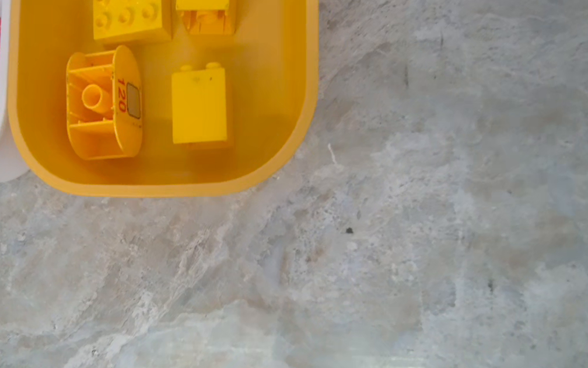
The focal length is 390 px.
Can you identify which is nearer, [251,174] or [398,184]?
[251,174]

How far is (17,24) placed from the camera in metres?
0.187

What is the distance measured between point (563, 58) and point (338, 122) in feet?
0.408

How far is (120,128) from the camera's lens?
0.209 meters

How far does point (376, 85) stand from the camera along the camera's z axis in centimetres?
25.3

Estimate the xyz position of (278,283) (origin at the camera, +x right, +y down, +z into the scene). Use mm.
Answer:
(-12, 57, 244)

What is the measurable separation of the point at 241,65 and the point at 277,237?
0.344ft

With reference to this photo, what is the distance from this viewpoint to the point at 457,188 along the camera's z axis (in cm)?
24.9

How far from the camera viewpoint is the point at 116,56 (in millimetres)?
209

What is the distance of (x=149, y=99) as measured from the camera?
9.81 inches

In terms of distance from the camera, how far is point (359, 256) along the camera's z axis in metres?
0.246

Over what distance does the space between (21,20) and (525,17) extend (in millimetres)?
283

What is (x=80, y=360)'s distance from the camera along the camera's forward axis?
0.784 feet

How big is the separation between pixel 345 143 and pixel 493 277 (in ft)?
0.347

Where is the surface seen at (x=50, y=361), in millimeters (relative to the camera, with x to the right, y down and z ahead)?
(-165, 113, 238)

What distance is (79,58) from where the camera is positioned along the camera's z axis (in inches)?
8.57

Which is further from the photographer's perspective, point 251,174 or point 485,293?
point 485,293

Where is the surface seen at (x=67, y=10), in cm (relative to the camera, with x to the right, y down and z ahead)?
(-14.5, -10.4, 22.9)

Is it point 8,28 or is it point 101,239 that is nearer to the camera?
point 8,28

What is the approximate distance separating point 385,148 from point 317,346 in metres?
0.117

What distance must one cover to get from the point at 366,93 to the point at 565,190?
0.380ft
